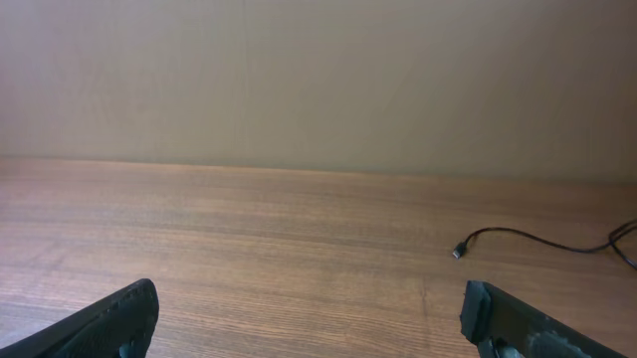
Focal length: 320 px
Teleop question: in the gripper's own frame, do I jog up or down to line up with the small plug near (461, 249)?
Move the gripper down.
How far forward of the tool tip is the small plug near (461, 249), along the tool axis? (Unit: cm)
About 26.0 centimeters along the axis.
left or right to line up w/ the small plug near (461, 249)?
Right.
